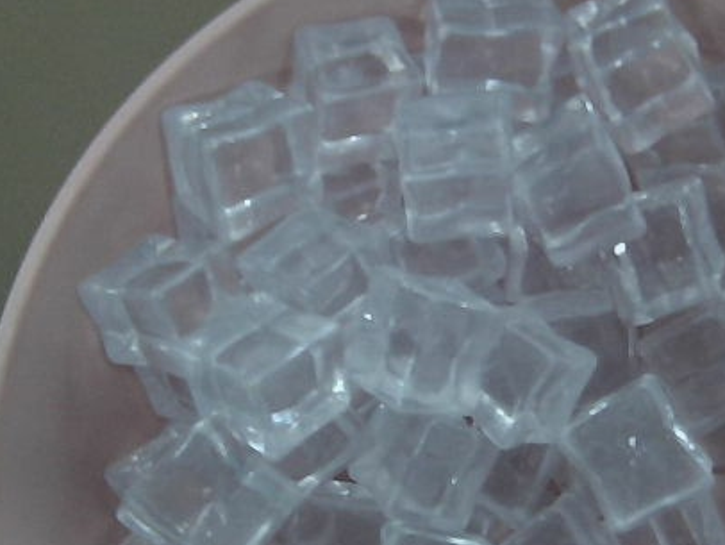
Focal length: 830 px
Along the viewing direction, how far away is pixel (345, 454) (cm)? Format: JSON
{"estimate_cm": 17.6}
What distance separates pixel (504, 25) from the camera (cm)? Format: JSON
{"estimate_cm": 16.3}
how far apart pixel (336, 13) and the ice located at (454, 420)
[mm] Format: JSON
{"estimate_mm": 85}
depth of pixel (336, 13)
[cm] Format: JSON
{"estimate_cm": 16.9}
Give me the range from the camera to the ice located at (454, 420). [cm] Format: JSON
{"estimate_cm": 17.1}
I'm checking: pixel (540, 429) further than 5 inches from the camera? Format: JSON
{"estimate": true}
